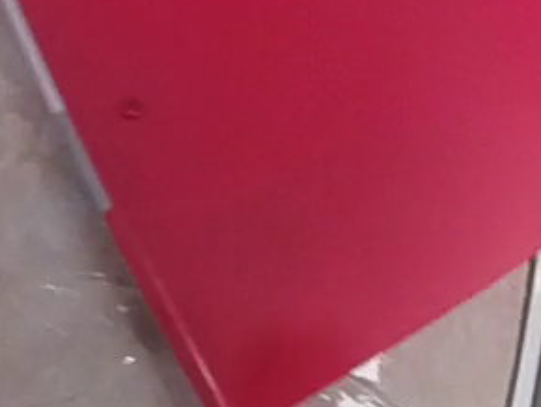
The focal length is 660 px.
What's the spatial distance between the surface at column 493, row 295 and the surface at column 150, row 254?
Around 146mm.
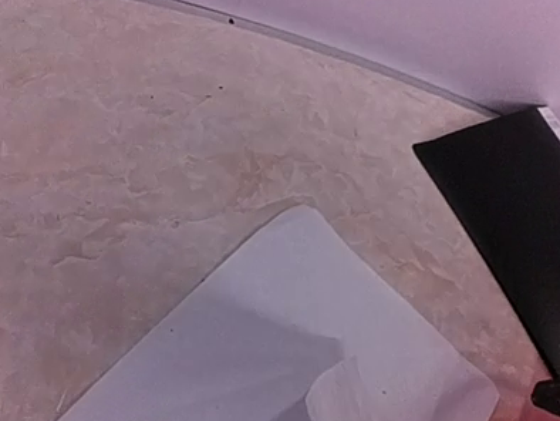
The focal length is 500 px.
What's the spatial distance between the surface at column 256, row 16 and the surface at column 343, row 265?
Around 265mm.
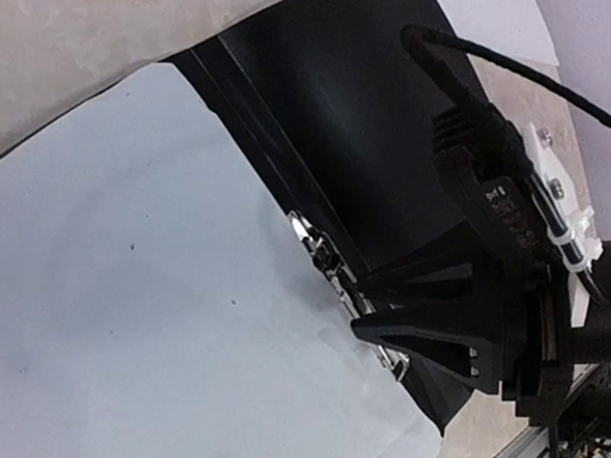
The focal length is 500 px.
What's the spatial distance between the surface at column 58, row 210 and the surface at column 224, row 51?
Around 135mm.
